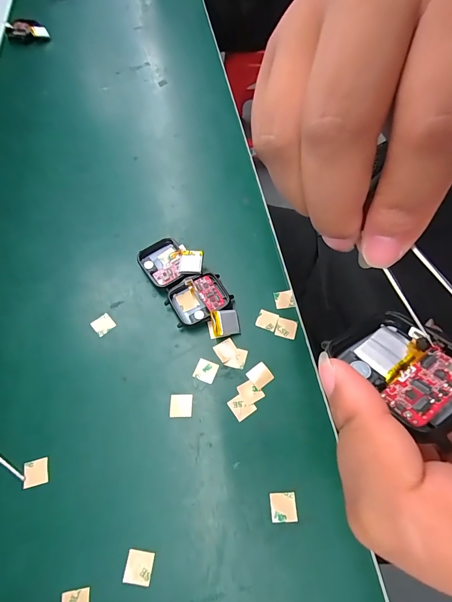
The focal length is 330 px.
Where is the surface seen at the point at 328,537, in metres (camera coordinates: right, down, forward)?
(0.060, 0.140, 0.194)

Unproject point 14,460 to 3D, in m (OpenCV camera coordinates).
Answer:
(-0.140, 0.105, 0.217)

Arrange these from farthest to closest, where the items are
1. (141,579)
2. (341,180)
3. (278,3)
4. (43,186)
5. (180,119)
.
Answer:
(278,3), (180,119), (43,186), (141,579), (341,180)

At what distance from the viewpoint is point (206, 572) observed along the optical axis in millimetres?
188

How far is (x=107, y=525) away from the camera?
0.200m

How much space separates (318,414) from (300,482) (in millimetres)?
43

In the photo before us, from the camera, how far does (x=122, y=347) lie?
253 mm

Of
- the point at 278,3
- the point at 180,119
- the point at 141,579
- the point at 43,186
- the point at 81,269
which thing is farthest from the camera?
the point at 278,3

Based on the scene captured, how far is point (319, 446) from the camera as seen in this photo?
0.708ft

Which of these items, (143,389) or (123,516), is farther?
(143,389)

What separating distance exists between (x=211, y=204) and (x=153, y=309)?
120 millimetres

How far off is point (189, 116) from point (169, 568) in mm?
410

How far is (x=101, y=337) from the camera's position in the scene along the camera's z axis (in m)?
0.257

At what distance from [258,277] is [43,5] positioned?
23.47 inches

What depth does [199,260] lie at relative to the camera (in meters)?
0.269

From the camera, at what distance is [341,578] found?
186 mm

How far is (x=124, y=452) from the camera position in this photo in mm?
220

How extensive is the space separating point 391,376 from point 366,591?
0.155 meters

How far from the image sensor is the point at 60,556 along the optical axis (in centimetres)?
19.4

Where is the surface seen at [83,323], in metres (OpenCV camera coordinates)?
(-0.114, 0.018, 0.265)

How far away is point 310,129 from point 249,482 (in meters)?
0.200

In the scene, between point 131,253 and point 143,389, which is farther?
point 131,253

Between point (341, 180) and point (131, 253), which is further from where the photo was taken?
point (131, 253)
